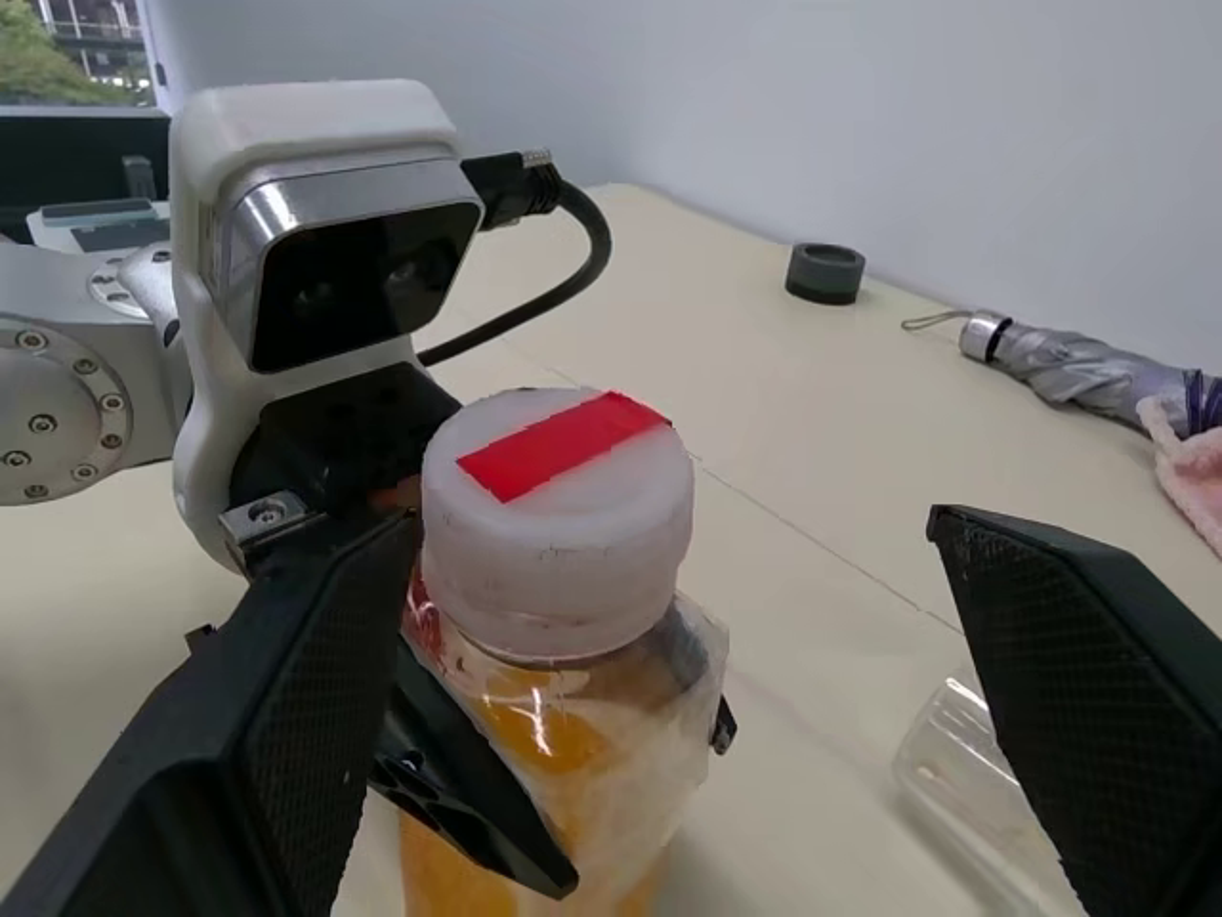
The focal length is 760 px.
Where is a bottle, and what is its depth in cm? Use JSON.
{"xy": [545, 612], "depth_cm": 10.6}
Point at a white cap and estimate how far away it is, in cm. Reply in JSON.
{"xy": [562, 572], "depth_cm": 10.3}
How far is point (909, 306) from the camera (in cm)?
67.5
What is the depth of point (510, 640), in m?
0.111
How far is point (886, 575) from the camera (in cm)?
35.3
